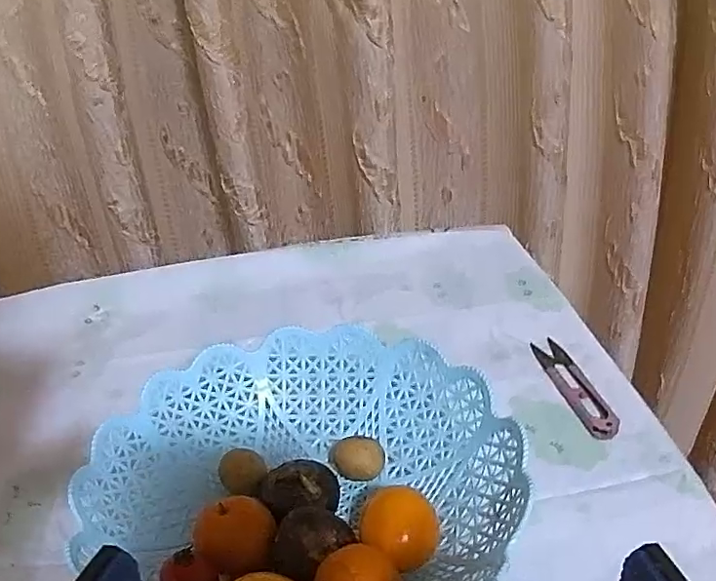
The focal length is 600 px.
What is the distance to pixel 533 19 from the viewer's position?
643mm

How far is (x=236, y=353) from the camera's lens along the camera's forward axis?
0.341 metres

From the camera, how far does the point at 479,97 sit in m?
0.760

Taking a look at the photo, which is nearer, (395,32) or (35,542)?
(35,542)

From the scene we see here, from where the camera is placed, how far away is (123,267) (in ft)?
2.270

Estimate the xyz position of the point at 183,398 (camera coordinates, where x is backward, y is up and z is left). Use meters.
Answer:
(-0.325, -0.059, 0.099)

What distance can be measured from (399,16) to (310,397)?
1.675 ft

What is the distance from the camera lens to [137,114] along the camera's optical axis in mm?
697

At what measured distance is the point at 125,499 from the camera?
273 millimetres

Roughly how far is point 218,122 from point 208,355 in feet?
1.222

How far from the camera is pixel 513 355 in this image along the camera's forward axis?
398 millimetres

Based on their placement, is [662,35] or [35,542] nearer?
[35,542]

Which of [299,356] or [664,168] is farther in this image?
[664,168]

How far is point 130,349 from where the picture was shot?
1.460ft

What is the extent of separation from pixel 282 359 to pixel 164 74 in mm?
510

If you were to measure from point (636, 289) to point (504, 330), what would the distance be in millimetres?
495

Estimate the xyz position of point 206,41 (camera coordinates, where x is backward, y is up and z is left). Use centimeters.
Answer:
(-57.3, 26.3, 15.5)

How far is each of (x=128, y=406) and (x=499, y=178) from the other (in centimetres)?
59.7

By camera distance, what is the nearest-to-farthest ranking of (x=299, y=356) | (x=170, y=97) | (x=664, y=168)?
(x=299, y=356) → (x=170, y=97) → (x=664, y=168)

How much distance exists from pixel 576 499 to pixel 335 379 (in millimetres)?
152

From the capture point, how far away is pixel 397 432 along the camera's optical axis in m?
0.321

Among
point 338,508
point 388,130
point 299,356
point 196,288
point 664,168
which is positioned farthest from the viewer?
point 664,168

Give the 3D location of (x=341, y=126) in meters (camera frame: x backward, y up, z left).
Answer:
(-0.702, 0.198, 0.020)
